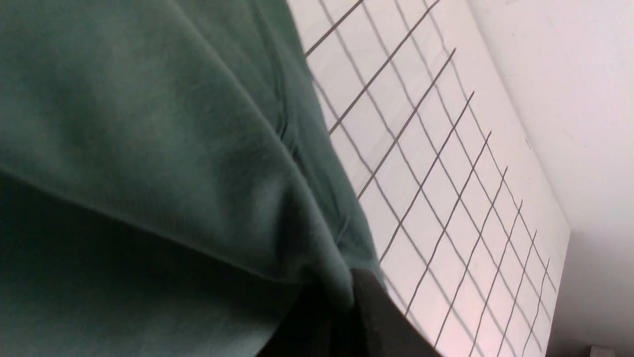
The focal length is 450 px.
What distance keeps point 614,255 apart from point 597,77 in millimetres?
299

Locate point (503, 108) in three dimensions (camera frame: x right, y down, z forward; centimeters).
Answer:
(20.0, -8.9, 51.0)

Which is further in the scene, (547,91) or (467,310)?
(547,91)

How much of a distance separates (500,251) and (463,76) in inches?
7.34

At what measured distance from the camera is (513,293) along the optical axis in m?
0.49

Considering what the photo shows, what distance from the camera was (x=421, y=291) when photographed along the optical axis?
36.3 cm

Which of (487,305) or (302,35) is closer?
(302,35)

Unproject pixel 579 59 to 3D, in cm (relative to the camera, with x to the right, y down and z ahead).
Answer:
(25.6, -12.9, 45.7)

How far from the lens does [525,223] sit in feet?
1.74

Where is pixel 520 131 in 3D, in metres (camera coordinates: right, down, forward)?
(0.233, -0.066, 0.541)

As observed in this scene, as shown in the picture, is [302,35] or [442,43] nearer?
[302,35]

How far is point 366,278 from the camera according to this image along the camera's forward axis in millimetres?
108

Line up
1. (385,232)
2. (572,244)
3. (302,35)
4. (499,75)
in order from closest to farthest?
(302,35) < (385,232) < (499,75) < (572,244)

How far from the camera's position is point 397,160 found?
1.164 ft

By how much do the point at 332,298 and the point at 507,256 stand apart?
1.443 ft

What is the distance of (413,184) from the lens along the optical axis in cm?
36.9

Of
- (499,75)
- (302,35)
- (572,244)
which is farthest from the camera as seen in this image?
(572,244)

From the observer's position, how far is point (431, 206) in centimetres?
38.7

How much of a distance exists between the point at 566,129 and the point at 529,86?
0.07 metres

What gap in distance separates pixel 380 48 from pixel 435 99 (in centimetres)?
8.4

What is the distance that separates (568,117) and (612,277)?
30.8cm

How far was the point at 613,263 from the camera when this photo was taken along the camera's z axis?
64.9cm

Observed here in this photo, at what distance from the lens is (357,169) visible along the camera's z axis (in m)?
0.32
